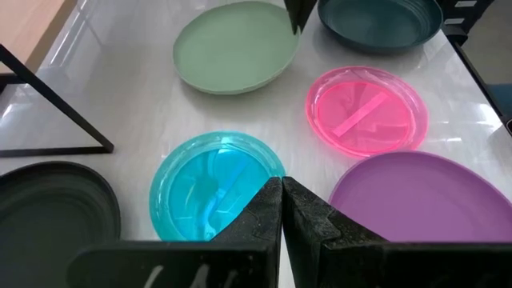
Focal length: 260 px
Q: From the viewpoint of someone looking back toward the camera, is the black plate at pixel (59,207) on their left or right?
A: right
Q: Turn this picture through a half turn: is the translucent pink plate at pixel (366,114) then on the left or right of it?
A: left
Q: Which side of the image is free of the translucent pink plate at pixel (366,114), left or right?
A: left
